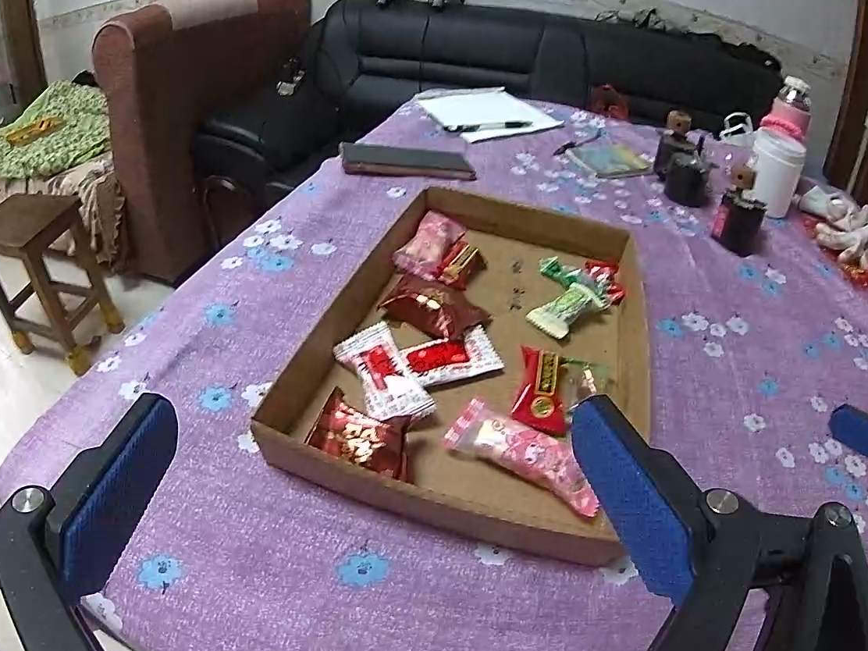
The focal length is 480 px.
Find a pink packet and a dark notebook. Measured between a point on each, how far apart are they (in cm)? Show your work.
Pink packet: at (527, 457), depth ≈ 23.2 cm
Dark notebook: at (410, 162), depth ≈ 55.6 cm
Offset across the image ≈ 22.2 cm
Depth offset = 55.6 - 23.2 = 32.4 cm
Total distance = sqrt(offset across the image^2 + depth offset^2) = sqrt(22.2^2 + 32.4^2) = 39.3 cm
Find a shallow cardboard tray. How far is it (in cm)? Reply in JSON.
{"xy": [638, 313], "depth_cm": 31.4}
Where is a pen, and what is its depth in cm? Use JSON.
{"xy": [516, 125], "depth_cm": 70.5}
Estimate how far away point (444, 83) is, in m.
1.568
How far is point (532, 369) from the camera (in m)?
0.288
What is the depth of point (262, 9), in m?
1.529
